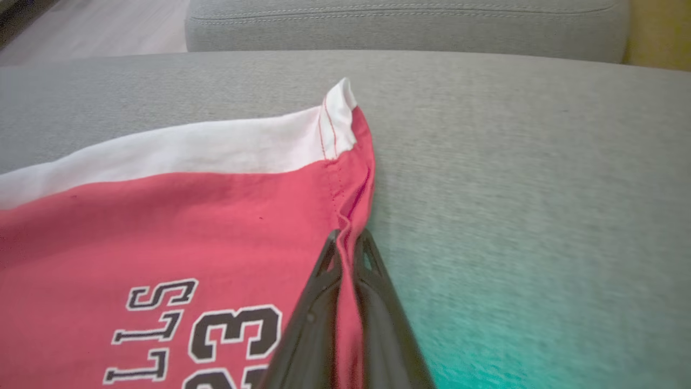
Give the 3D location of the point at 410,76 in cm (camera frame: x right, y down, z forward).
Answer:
(4.1, -8.9, 17.0)

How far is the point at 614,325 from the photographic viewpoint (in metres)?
0.086

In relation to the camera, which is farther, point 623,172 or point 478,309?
point 623,172

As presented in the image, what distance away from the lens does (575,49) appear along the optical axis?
0.263 meters

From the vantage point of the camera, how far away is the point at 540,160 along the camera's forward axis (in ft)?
0.402

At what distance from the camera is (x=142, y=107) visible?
0.619 ft

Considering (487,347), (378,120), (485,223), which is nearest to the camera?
(487,347)

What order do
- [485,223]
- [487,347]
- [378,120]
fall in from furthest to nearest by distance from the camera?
1. [378,120]
2. [485,223]
3. [487,347]

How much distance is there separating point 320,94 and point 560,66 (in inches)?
6.00

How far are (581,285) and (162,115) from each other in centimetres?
24.5

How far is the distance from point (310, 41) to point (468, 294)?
32.8 centimetres

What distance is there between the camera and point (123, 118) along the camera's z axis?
184mm

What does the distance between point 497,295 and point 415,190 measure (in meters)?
0.053

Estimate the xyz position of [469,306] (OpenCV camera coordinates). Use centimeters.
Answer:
(4.4, 3.2, 9.4)

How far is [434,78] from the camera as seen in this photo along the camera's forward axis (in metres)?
0.166

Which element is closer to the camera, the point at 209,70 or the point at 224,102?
the point at 224,102

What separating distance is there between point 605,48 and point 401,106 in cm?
29.1

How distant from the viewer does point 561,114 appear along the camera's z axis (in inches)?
5.44

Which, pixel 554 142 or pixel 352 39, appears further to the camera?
pixel 352 39

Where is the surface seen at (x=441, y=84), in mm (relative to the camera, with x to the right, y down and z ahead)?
(58, -81, 162)

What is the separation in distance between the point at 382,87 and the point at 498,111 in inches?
2.70

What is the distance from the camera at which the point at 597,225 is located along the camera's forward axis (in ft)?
0.340

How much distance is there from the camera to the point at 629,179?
113 millimetres
